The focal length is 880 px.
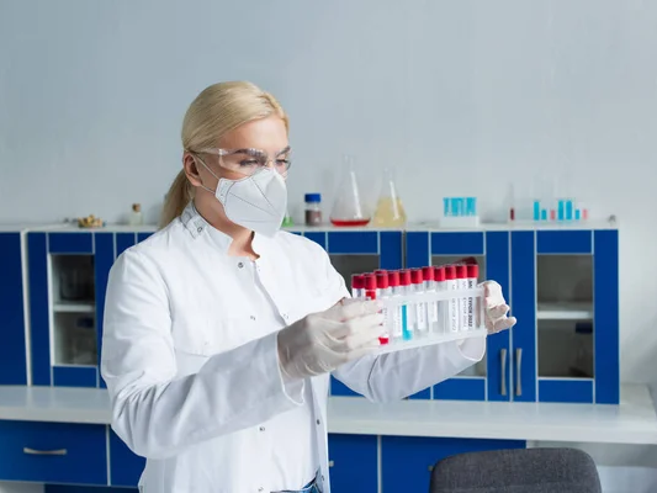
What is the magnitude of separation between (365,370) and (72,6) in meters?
2.26

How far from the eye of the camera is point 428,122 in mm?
3103

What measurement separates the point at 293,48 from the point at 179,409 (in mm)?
2119

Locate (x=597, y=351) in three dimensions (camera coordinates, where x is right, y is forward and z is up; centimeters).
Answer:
(85, 277, -33)

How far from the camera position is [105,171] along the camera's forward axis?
339cm

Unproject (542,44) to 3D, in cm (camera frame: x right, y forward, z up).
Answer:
(74, 301, 69)

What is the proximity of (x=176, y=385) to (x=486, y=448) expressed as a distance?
63.2 inches

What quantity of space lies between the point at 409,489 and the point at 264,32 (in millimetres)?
1687

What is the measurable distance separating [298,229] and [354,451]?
0.75m

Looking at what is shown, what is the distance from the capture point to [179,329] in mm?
1582

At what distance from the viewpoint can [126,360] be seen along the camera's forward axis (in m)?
1.42

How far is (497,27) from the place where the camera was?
304cm

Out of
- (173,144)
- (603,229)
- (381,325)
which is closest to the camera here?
(381,325)

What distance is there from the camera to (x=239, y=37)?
322 cm

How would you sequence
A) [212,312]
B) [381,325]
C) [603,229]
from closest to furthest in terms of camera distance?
[381,325], [212,312], [603,229]

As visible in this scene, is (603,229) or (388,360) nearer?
(388,360)

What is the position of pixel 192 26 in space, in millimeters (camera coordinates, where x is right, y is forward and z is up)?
(-505, 3258, 819)

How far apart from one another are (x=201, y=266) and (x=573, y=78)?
72.5 inches

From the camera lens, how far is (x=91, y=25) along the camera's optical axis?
3.35 meters

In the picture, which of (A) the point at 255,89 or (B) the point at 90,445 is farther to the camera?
(B) the point at 90,445

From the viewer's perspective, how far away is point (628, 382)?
3.06 m

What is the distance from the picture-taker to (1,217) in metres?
3.50

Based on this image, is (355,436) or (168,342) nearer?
(168,342)
